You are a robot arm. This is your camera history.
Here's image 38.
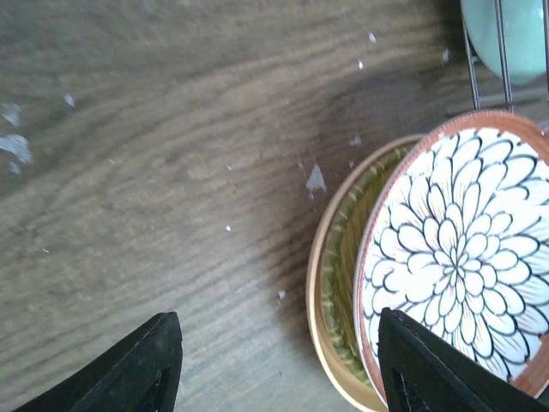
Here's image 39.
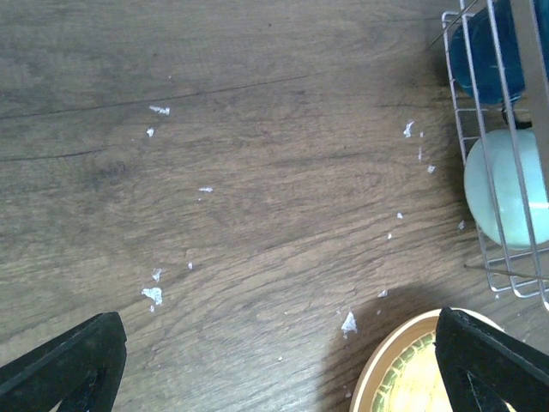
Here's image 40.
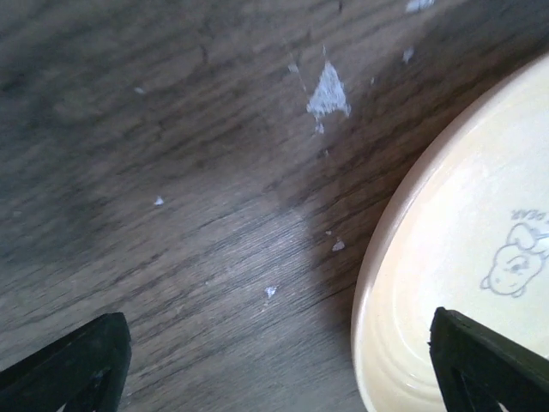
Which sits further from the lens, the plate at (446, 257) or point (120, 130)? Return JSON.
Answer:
{"result": "plate at (446, 257)"}
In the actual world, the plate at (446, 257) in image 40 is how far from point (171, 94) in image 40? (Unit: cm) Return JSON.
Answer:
{"result_cm": 12.8}
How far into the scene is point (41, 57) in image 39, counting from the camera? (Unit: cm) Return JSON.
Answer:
{"result_cm": 23.8}
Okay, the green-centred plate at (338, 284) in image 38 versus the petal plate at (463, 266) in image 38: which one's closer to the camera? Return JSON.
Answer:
{"result": "green-centred plate"}
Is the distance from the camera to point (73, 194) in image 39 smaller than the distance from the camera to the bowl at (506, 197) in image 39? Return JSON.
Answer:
{"result": true}
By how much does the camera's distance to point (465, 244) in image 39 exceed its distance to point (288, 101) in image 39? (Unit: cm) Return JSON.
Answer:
{"result_cm": 4.6}
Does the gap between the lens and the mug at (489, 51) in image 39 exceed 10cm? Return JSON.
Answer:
{"result": true}
